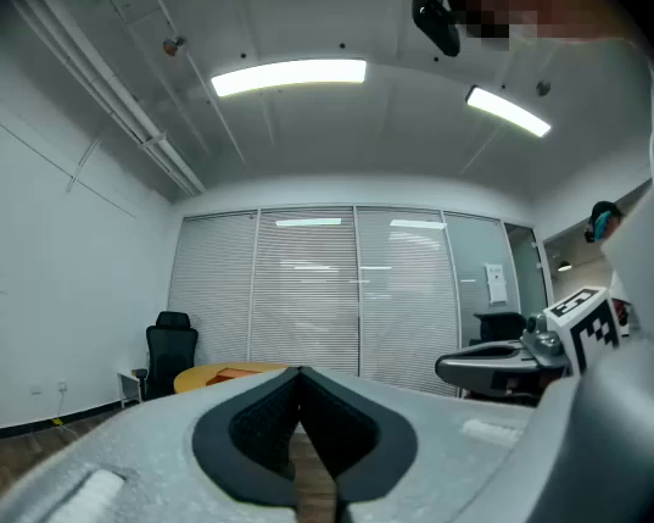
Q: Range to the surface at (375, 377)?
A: 1.59 metres
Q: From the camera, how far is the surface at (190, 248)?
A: 1.94 metres
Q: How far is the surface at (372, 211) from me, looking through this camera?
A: 2.13 metres
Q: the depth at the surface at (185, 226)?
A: 2.03 metres
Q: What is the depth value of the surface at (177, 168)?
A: 1.71 metres
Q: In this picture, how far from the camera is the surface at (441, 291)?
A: 1.87 metres
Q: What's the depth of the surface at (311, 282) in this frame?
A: 1.86 metres
